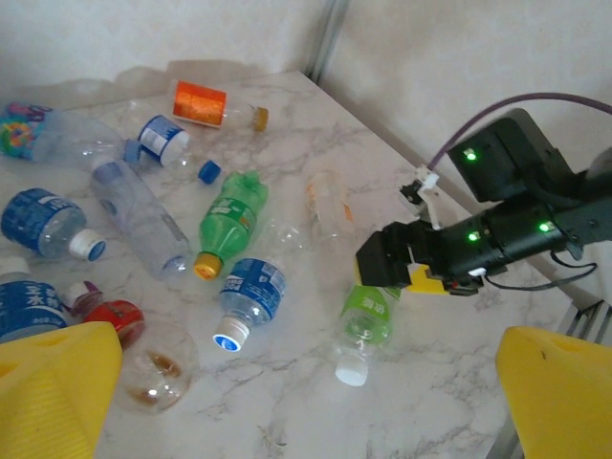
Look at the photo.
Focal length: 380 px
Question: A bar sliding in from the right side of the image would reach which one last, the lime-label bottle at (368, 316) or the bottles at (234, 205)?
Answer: The bottles

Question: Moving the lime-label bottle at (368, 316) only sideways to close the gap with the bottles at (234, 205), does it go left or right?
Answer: Left

